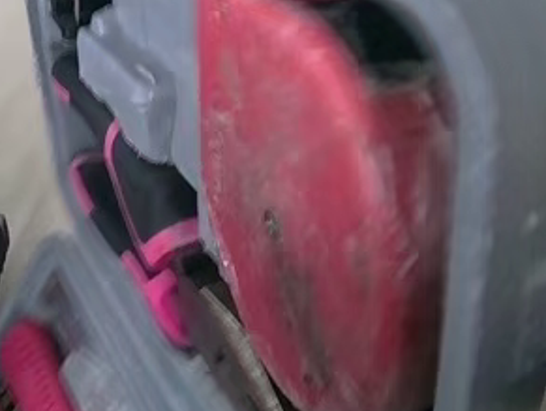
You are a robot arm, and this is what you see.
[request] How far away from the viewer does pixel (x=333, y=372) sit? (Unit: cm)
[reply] 9 cm.
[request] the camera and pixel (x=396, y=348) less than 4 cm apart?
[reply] Nope.
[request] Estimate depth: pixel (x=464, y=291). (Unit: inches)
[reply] 3 in.
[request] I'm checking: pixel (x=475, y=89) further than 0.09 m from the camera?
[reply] Nope.
